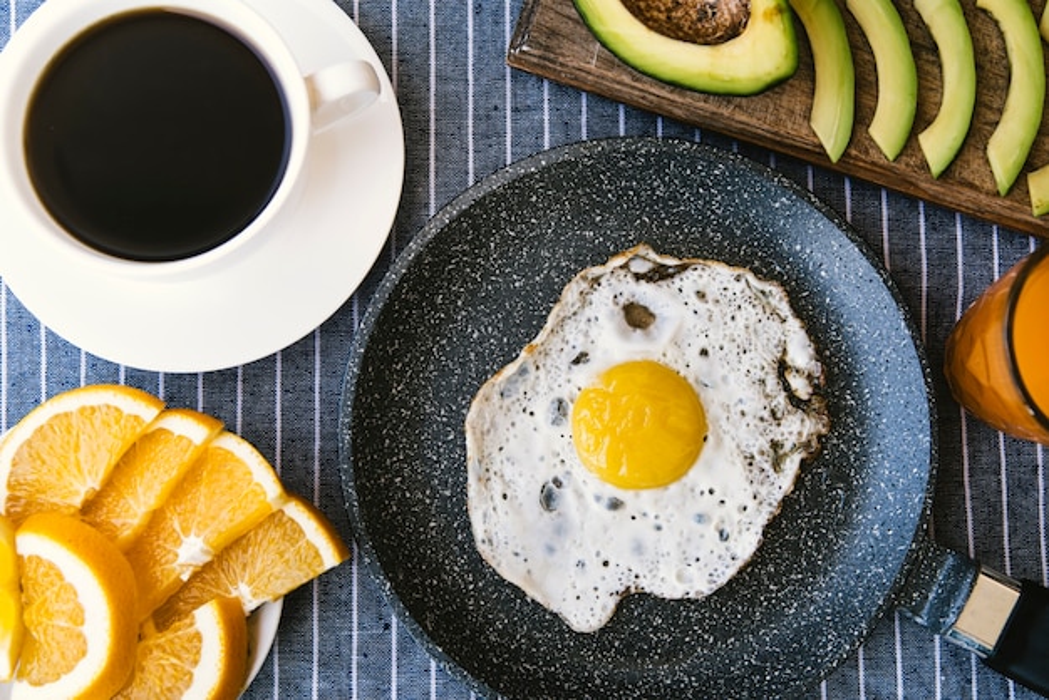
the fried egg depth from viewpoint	502 millimeters
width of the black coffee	75 millimeters
